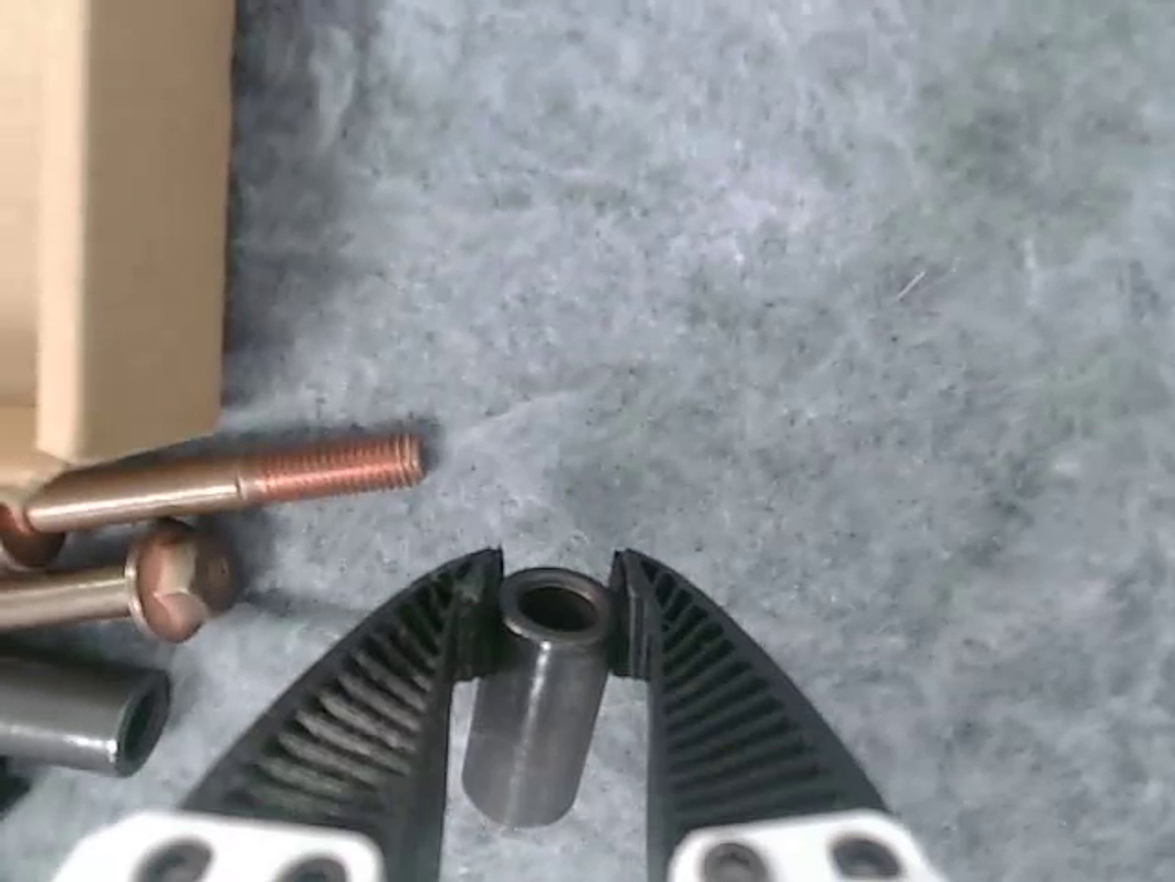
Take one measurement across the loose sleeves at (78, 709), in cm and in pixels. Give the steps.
Physical size ≈ 1.7 cm
Edge pixels: (68, 767), (87, 661)
Size in the image = √((87 − 68)² + (767 − 661)²) = 108 px
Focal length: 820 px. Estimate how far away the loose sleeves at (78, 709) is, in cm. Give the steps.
Depth = focal length × physical size / size in the image = 820 × 1.7 / 108 = 12.9 cm
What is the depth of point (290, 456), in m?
0.14
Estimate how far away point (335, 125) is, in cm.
14.2
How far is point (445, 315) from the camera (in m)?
0.14
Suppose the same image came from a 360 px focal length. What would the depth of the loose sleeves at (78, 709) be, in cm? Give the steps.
Depth = focal length × physical size / size in the image = 360 × 1.7 / 108 = 5.7 cm
